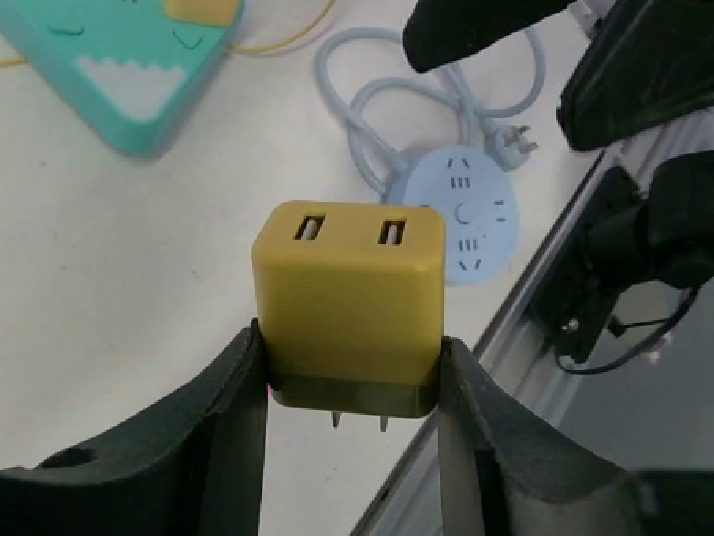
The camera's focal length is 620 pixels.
1. The spot at pixel (465, 241) is how far from the spot at pixel (519, 282), in centimetres?
Approx. 8.8 cm
2. Please give distance of the spot at pixel (358, 358) from the spot at pixel (103, 428). Measure in centimetres.
Approx. 25.1 cm
3. Check: the spot at pixel (103, 428) nearer than 80 cm to camera? (Y/N)
Y
4. Is the spot at pixel (519, 282) less than 30 cm away from where the picture was taken? (Y/N)
N
5. From where the camera sits, does the spot at pixel (582, 177) lie nearer than the spot at pixel (295, 319)? (Y/N)
N
6. From the spot at pixel (295, 319), how far is the spot at pixel (119, 212), in centimetres?
Approx. 26.9 cm
